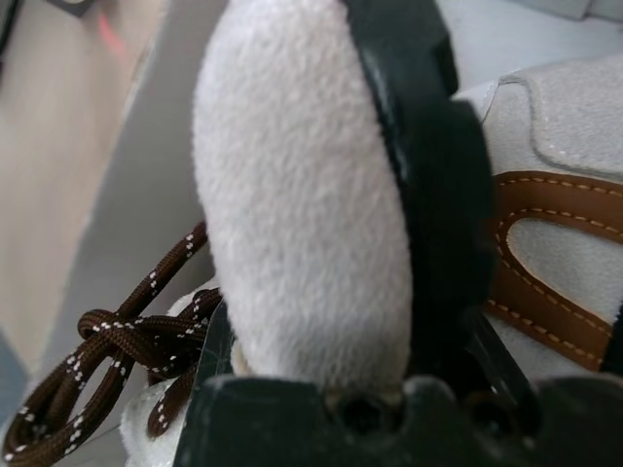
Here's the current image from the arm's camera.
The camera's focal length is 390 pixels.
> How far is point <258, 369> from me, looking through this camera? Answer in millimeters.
It's 63 mm away.
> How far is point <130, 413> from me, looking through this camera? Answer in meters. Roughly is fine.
Roughly 0.10 m from the viewpoint.
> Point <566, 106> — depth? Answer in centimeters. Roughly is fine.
Roughly 9 cm from the viewpoint.
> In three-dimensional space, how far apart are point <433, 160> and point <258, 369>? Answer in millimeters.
I'd say 44 mm.
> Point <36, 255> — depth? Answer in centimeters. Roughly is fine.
That's 21 cm.
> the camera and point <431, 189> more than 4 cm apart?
Yes
